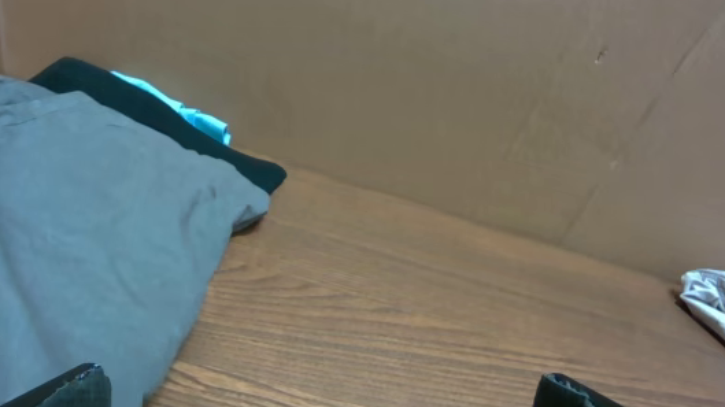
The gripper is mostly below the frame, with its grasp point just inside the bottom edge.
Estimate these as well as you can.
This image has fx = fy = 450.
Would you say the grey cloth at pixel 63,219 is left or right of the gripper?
left

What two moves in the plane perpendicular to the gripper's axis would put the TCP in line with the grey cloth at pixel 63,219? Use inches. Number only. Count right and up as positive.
-6.9, -2.0

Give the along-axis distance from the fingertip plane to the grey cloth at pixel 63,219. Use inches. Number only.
7.9

